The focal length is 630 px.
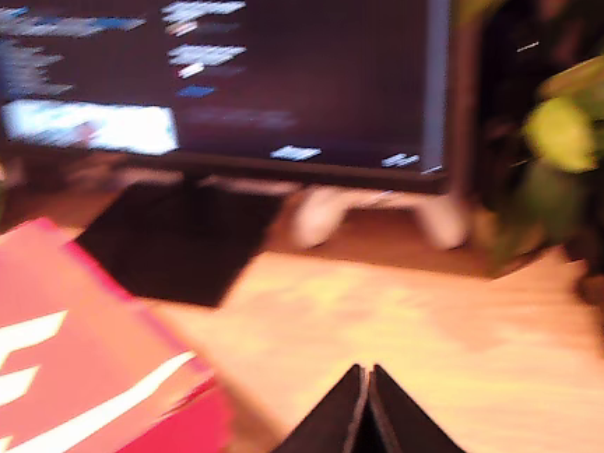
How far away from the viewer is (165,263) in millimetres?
600

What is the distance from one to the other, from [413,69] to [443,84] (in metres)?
0.022

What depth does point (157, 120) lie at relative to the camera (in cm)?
50.4

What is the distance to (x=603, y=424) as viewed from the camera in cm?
40.3

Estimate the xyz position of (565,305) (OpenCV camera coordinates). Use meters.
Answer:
(0.214, 0.064, 0.500)

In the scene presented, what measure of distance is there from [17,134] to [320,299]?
29.0cm

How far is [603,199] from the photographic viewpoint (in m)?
0.424

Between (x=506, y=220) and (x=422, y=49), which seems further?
(x=506, y=220)

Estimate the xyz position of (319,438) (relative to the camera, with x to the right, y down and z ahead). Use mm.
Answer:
(3, 32, 96)

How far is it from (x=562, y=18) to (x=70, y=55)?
369mm

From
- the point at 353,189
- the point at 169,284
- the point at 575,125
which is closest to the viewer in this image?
the point at 575,125

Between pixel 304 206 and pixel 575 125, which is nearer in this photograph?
pixel 575 125

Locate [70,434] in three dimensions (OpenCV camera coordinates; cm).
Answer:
(-10.9, 9.9, 31.1)

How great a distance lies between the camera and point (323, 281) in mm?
561

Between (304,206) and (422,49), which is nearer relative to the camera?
(422,49)

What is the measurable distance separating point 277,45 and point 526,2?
0.639 feet

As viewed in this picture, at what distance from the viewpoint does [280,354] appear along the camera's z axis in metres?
0.492

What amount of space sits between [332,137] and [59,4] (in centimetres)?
22.1

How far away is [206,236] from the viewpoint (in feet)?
2.058

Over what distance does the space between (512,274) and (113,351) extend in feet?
1.119

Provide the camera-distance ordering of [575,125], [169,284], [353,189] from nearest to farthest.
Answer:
[575,125] → [353,189] → [169,284]

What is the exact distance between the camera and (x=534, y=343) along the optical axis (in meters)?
0.469

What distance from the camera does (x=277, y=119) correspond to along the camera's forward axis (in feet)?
1.531
